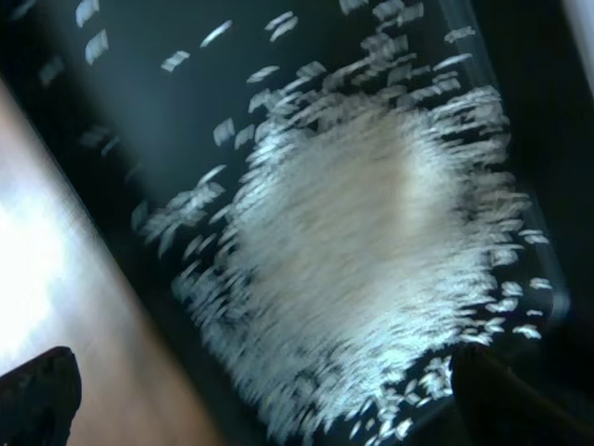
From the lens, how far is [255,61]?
0.15 m

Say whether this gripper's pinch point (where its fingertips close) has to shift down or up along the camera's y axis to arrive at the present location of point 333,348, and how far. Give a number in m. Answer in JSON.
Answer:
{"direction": "down", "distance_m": 0.022}

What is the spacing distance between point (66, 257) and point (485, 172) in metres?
0.18

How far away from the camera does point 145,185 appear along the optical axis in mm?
147

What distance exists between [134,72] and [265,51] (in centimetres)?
5.1

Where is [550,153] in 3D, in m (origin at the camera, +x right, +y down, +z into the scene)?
(0.113, -0.031, 0.189)

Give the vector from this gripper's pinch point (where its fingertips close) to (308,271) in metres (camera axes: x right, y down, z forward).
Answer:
(0.014, -0.013, 0.078)

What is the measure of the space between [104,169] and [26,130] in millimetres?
29

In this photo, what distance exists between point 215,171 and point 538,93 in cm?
14.1

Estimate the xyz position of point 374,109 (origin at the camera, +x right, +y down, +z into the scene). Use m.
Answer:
(0.032, -0.048, 0.174)

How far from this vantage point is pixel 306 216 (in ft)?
0.55

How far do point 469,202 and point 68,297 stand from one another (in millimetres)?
178

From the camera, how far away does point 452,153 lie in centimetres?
18.9

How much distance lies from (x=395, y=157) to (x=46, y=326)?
156 mm

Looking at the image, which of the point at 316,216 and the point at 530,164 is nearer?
the point at 316,216

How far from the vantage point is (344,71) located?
168mm

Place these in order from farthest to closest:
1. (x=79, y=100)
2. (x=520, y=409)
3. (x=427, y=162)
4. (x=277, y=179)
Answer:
(x=427, y=162) → (x=277, y=179) → (x=79, y=100) → (x=520, y=409)

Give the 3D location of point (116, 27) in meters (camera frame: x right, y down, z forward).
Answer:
(-0.064, -0.070, 0.138)

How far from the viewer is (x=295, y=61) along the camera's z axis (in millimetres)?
160

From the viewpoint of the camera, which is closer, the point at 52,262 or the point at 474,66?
the point at 52,262

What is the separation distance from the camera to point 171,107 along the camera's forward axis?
0.15m

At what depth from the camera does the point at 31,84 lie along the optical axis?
5.15 inches

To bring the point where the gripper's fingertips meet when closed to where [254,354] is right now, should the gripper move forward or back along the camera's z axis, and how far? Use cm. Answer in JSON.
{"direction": "forward", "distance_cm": 7.4}

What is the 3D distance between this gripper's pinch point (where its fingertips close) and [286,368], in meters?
0.08

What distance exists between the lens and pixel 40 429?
0.08m

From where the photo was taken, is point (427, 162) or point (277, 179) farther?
point (427, 162)

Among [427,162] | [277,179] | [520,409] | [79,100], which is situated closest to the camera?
[520,409]
